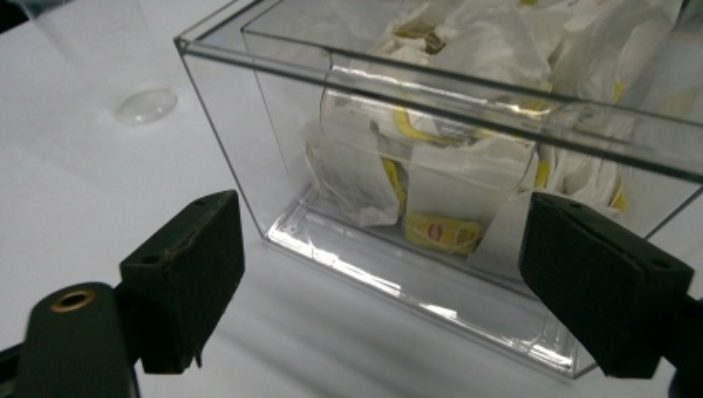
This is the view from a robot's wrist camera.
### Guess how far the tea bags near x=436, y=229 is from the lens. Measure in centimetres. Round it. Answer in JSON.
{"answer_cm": 16}

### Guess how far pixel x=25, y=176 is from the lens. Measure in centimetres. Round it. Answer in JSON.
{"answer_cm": 24}

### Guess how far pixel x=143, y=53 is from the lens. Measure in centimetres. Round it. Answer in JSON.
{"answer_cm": 25}

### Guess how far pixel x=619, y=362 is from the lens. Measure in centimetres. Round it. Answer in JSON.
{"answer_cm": 7}

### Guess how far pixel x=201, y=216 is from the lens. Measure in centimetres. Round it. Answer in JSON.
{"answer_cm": 8}

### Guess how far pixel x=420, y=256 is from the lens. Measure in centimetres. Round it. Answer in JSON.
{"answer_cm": 18}

